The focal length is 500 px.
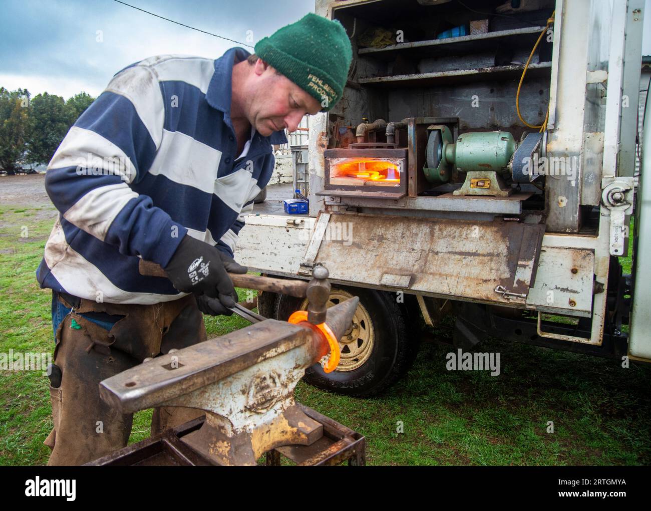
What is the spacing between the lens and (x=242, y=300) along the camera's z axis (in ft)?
19.0

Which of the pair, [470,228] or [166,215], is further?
[470,228]

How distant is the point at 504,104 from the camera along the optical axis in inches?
170

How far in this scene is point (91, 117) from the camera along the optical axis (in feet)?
5.12

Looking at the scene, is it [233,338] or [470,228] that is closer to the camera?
[233,338]

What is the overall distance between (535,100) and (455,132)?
0.80 meters

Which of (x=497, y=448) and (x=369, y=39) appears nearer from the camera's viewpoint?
(x=497, y=448)

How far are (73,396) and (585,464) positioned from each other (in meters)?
2.77

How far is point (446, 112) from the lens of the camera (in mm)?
4535

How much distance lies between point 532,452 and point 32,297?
582 cm

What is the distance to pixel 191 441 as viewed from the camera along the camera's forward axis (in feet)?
5.27

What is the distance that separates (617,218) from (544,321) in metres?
0.82

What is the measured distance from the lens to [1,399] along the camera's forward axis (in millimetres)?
3867

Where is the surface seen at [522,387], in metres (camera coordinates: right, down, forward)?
(1.50, 1.01, 3.81)

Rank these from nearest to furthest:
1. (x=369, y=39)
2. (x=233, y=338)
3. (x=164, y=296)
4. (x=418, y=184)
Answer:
1. (x=233, y=338)
2. (x=164, y=296)
3. (x=418, y=184)
4. (x=369, y=39)

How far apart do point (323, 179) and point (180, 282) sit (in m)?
2.13

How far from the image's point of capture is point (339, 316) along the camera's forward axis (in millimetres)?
1814

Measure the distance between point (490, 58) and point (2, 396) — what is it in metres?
4.88

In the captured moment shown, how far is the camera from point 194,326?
229cm

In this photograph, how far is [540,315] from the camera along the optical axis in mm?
2836

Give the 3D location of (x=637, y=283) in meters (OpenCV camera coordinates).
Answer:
(1.71, 0.16, 2.74)

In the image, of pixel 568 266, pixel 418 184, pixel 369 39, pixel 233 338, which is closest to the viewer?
pixel 233 338

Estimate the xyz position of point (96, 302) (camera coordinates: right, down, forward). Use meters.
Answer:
(-0.88, 0.18, 1.93)
